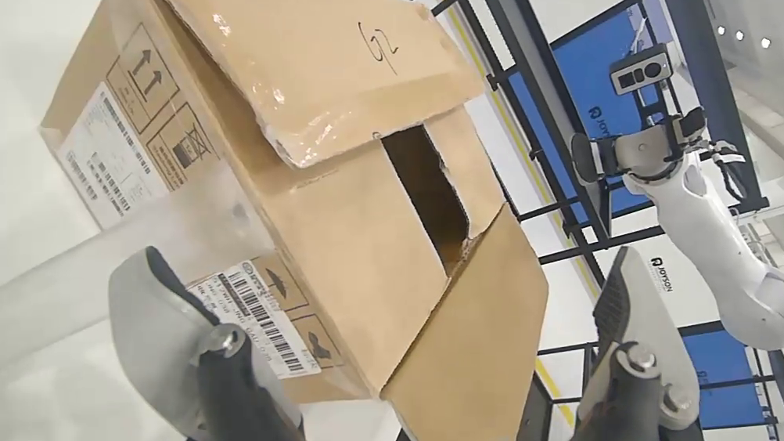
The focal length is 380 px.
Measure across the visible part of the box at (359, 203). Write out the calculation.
Physical span ≈ 43.3 cm
Opposite edges: (73, 57), (545, 298)
Span in the image = √((545 - 73)² + (298 - 57)²) = 530 px
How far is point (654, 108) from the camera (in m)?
0.472
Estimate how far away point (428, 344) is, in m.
0.247
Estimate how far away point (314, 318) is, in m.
0.189
